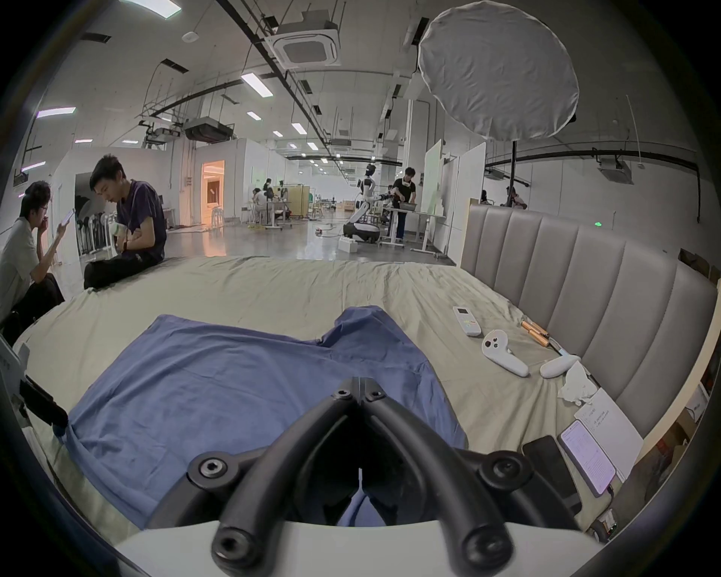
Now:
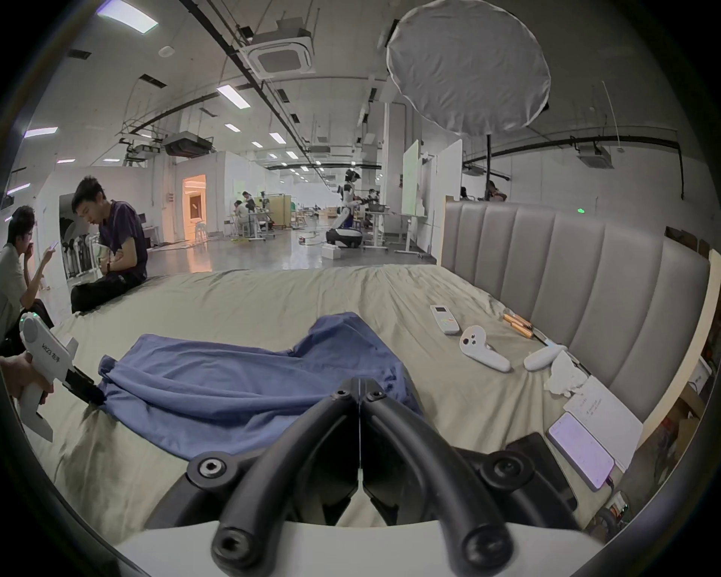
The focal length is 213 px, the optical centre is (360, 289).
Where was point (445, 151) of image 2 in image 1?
[468, 153]
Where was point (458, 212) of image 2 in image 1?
[482, 216]
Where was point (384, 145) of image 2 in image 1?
[406, 142]
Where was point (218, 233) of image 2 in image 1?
[235, 219]
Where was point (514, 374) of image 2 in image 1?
[531, 380]
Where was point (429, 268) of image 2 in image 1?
[449, 269]
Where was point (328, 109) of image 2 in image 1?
[352, 102]
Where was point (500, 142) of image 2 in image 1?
[522, 147]
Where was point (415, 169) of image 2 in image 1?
[436, 169]
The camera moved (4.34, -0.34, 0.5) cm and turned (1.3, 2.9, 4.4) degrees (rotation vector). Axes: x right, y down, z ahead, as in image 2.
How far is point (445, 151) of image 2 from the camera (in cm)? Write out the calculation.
Match in image 1: (468, 153)
Lens distortion: too large to triangulate
Depth: about 253.3 cm
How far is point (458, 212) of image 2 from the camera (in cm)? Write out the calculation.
Match in image 1: (482, 216)
Lens distortion: too large to triangulate
Depth: about 85.7 cm
